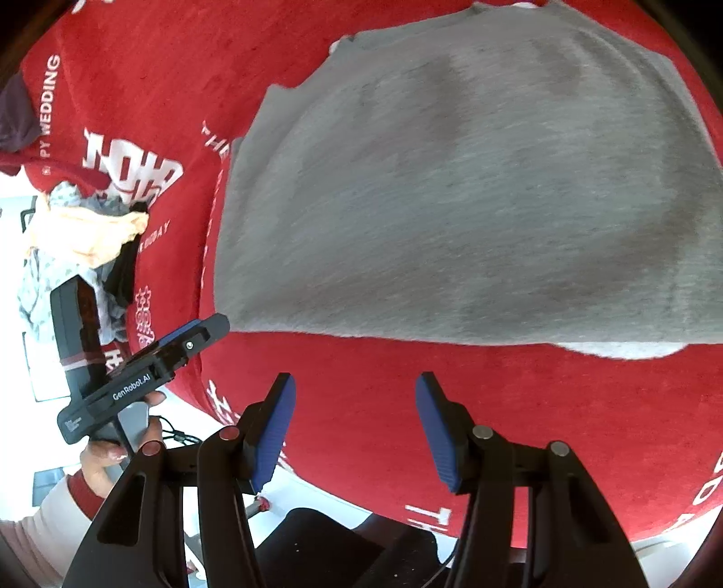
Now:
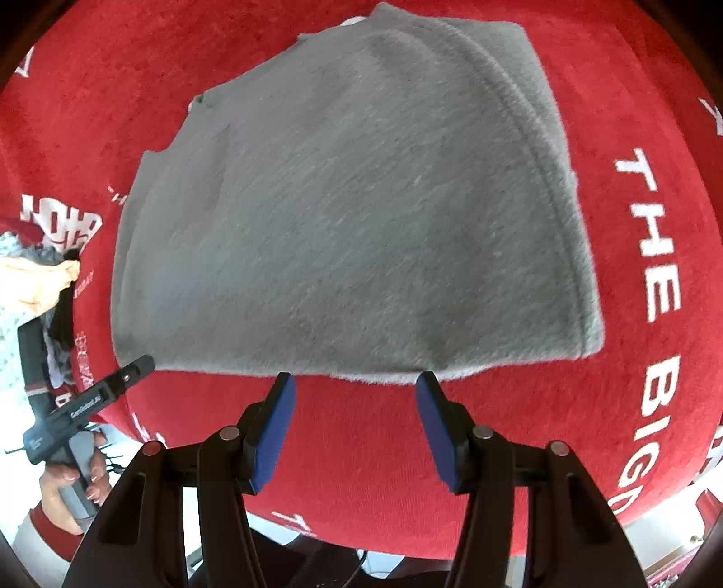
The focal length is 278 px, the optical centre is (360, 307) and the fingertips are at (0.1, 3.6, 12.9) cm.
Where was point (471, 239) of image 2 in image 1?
[695, 236]
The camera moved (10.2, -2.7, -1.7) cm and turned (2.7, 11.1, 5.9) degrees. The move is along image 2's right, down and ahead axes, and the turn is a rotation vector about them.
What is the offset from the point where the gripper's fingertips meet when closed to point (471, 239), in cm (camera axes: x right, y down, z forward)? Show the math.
In image 1: (695, 236)
Lens distortion: too large to triangulate
Depth by eye: about 11.0 cm
Right of the camera: about 4.8 cm
Down from the camera: about -2.9 cm
Offset = (right, down, depth) - fingertips = (4.8, -2.9, 11.0) - (0.1, 3.6, 12.9) = (4.7, -6.5, -1.9) cm
Is that point where the fingertips would close? no
